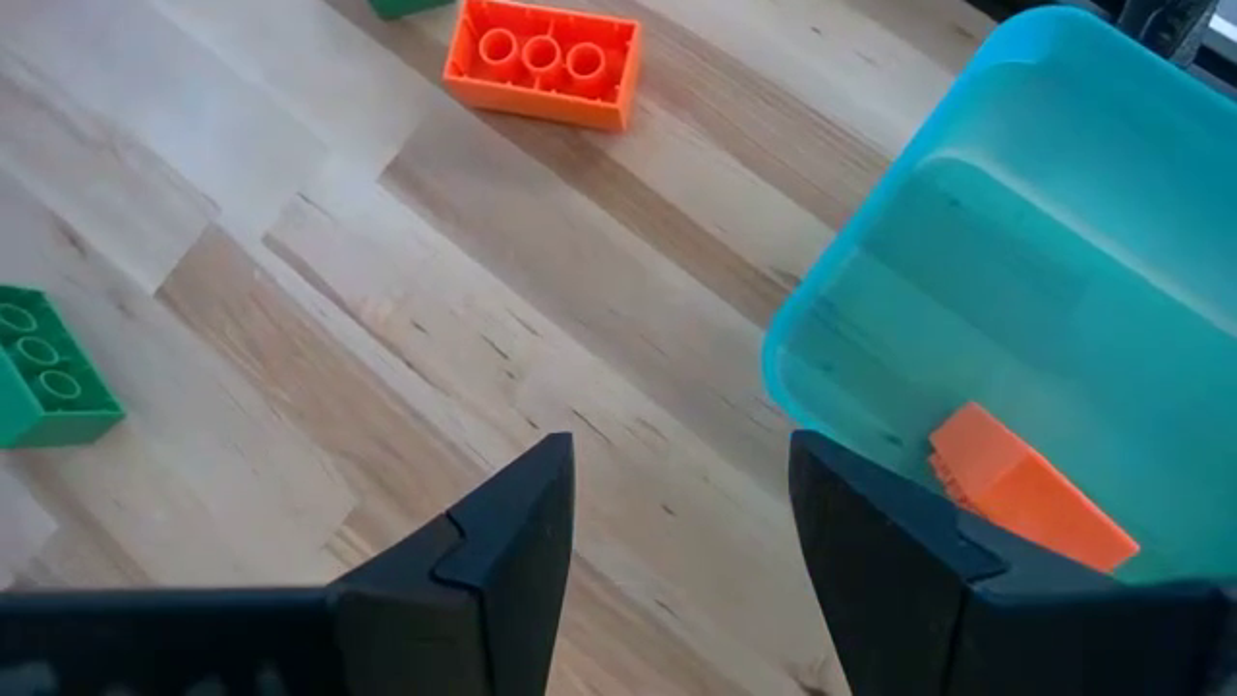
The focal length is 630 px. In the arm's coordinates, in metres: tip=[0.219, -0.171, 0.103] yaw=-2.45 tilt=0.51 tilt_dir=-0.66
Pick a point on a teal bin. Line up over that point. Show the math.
Teal bin: at (1023, 290)
Going straight down, the gripper lands at: (698, 446)
Offset right in the image ≈ 0.114 m
Offset up in the image ≈ 0.054 m
Image right, in the arm's axes = (cos(yaw), sin(yaw)) = (cos(-2.45), sin(-2.45)) = (-0.770, -0.638)
Image up, in the arm's axes = (-sin(yaw), cos(yaw)) = (0.638, -0.770)
Move = offset right × image right + offset up × image up = 0.114 × (-0.770, -0.638) + 0.054 × (0.638, -0.770) = (-0.053, -0.114) m
Target = tip + move = (0.219, -0.171) + (-0.053, -0.114) = (0.166, -0.285) m
Length of the move = √((-0.053)² + (-0.114)²) = 0.126 m
Lined up before moving (within 0.02 m)? 0.126 ≥ 0.02, so no
